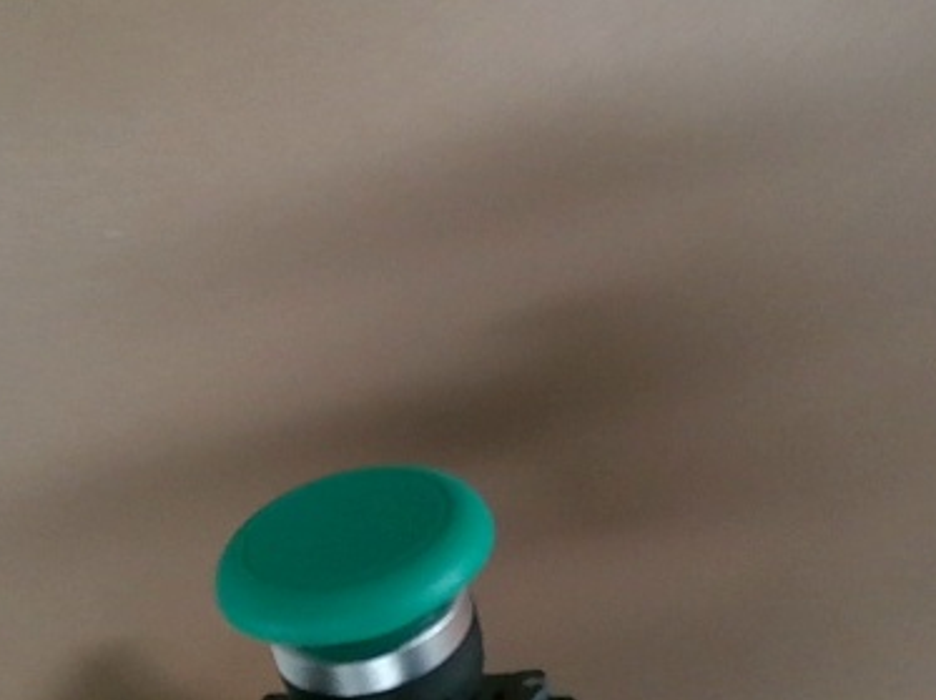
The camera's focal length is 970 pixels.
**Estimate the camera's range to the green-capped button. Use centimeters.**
12.9 centimeters

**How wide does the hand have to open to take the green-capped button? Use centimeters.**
3.8 centimeters

